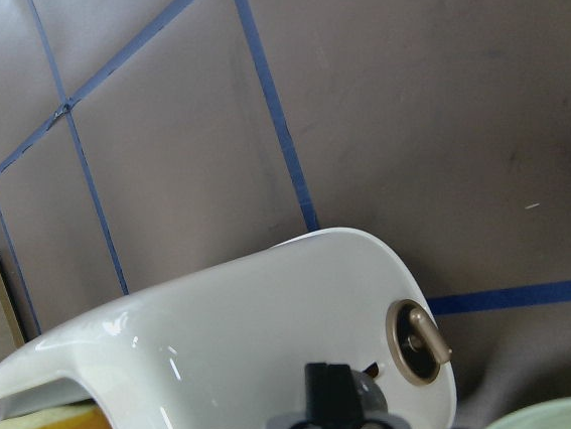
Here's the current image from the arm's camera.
<question>Which has the lower depth value, the surface at 34,422 or the surface at 303,92?</question>
<answer>the surface at 34,422</answer>
<question>Is the gap between the camera and the surface at 429,34 smaller than 10 cm? Write 1 for yes and 0 for no.</question>
<answer>0</answer>
<question>I'm wondering how far the surface at 510,264 is from the surface at 34,422. Give it in centimeters.</question>
<answer>about 22.1 cm</answer>
<question>The surface at 252,349 or the surface at 528,119: which one is nearer the camera?</question>
<answer>the surface at 252,349</answer>
<question>From where the camera sits, does the surface at 510,264 lie nearer than the surface at 62,16? Write 1 for yes and 0 for no.</question>
<answer>1</answer>
